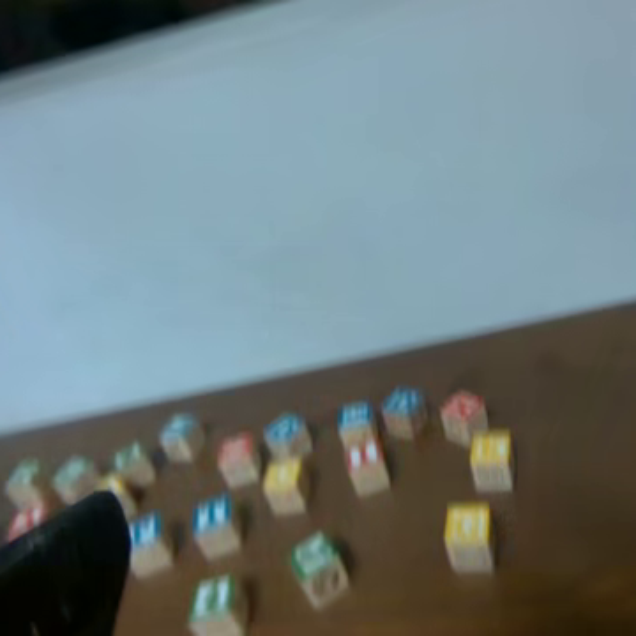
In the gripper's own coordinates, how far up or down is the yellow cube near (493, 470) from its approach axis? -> 0.228 m down
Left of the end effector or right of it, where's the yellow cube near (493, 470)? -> Right
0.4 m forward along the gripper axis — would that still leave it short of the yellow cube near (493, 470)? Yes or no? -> No
